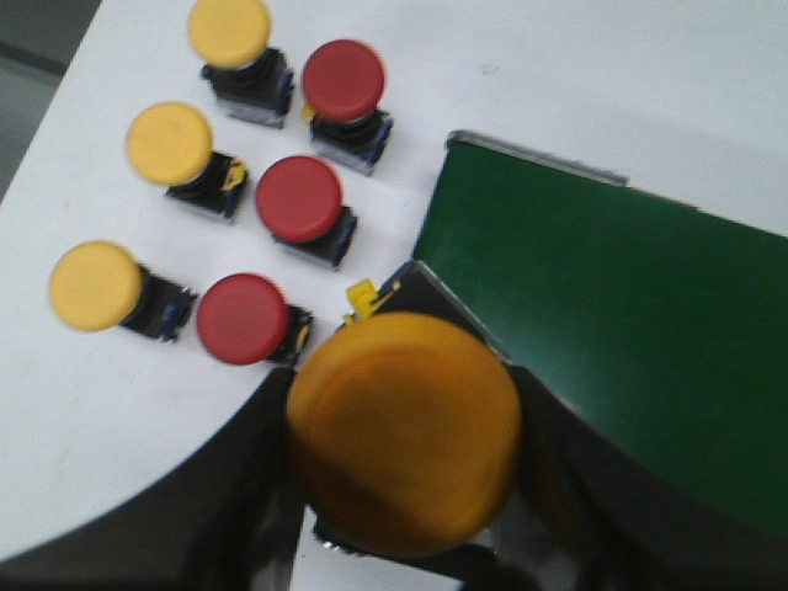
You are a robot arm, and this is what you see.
The width across the yellow button works out to 0.037 metres.
